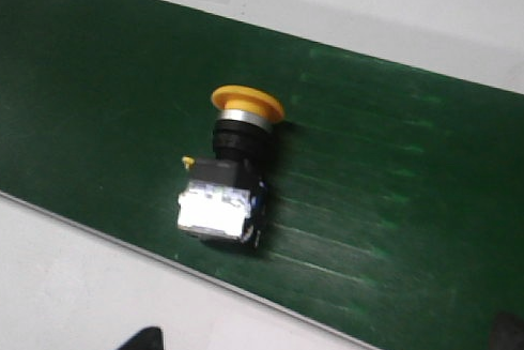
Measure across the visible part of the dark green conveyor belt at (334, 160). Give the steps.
Real size ≈ 14.7 cm
Edge pixels: (296, 309), (361, 56)
Size in pixels = √((361 − 296)² + (309 − 56)²) = 261 px
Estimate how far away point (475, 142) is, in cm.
27.6
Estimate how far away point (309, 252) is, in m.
0.27
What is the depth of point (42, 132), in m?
0.33
